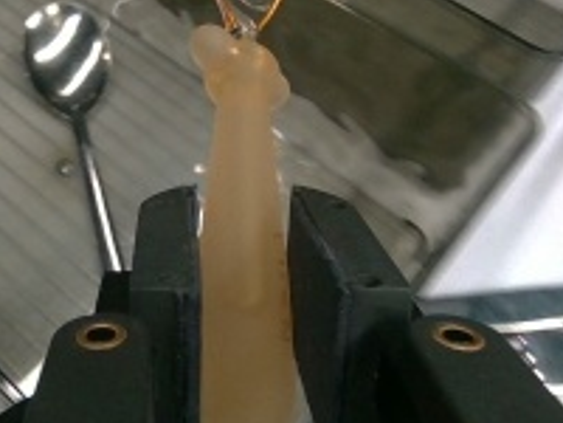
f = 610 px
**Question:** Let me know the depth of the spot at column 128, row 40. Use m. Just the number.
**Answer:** 0.274

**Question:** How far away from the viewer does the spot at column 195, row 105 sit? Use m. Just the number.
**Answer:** 0.262

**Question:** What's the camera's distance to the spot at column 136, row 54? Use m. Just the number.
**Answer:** 0.271

